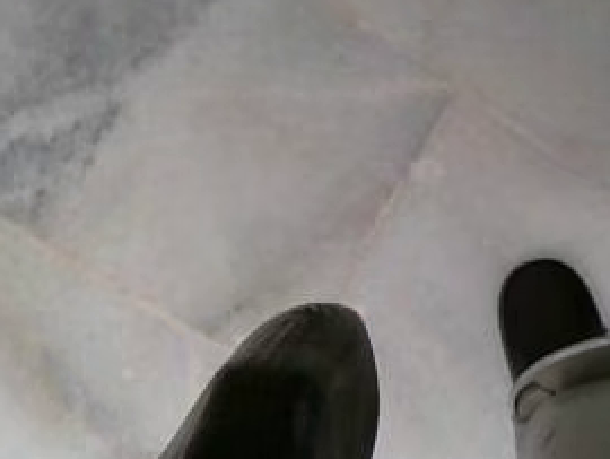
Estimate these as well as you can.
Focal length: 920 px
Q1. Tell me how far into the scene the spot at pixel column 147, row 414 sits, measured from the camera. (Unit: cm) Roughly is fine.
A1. 70 cm from the camera.

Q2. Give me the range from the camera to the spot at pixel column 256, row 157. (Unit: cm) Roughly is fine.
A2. Roughly 68 cm.

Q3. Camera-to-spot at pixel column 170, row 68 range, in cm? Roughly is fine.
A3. It's about 69 cm away.

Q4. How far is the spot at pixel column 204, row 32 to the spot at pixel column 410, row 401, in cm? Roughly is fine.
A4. About 30 cm, straight-line.

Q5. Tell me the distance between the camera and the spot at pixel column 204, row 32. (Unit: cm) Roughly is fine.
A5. Around 69 cm.

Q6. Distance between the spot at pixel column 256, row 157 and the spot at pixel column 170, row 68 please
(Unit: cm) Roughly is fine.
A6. roughly 9 cm

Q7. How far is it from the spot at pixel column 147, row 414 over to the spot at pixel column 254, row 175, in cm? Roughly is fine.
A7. Roughly 19 cm.

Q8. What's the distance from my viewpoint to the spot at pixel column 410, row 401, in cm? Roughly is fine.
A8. Its depth is about 66 cm.

